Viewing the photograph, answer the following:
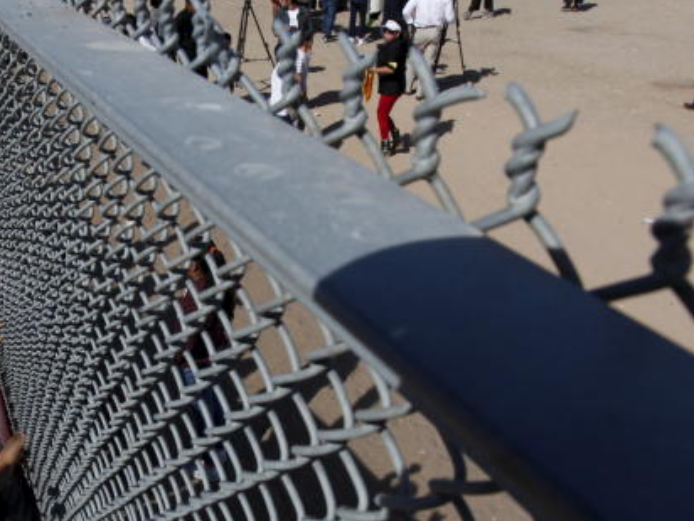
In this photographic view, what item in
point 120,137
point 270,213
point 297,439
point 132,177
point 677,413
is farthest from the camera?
point 297,439

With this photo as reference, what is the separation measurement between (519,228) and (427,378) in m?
7.73

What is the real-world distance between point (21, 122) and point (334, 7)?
50.6 ft

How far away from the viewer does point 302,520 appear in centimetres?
105

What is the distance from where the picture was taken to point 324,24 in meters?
16.8

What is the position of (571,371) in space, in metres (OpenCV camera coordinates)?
(0.14, 0.07, 0.55)

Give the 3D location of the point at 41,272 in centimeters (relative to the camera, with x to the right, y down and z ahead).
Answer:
(-82, 3, 203)

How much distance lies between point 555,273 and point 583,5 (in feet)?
71.8

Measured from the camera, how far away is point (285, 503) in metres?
4.40

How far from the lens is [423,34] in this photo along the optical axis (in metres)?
12.8

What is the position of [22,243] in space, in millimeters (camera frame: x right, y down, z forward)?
(-935, -54, 2175)

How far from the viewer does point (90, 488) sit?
1.90 meters

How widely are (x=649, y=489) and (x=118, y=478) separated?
147 centimetres

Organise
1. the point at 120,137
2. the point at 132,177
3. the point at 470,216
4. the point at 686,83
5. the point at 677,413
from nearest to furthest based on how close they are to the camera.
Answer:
the point at 677,413 < the point at 120,137 < the point at 132,177 < the point at 470,216 < the point at 686,83

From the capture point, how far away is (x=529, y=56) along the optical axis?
16.0m

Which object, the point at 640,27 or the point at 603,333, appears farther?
the point at 640,27

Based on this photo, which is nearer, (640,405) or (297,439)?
(640,405)

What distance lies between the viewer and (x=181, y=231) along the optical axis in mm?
1212

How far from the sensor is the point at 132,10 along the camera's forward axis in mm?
1598

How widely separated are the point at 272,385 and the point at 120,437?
0.72m

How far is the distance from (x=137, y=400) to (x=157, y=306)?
263 mm

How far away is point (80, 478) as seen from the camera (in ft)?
6.50

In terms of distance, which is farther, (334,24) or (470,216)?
(334,24)
